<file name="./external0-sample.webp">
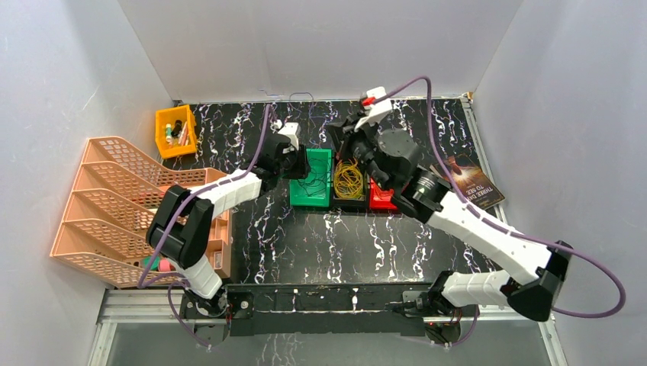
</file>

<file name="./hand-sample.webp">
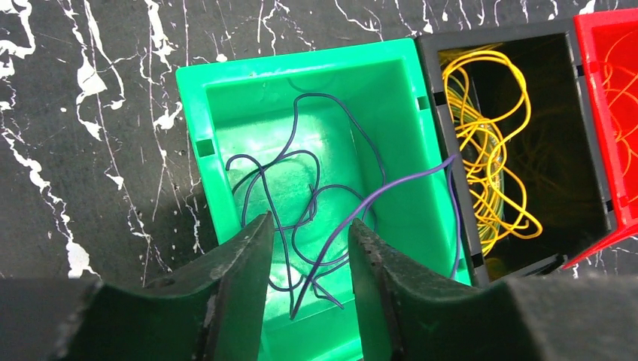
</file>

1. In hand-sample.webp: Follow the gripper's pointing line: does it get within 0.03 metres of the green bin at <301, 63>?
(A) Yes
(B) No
B
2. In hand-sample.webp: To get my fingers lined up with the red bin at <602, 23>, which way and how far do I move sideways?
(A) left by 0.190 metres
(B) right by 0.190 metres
B
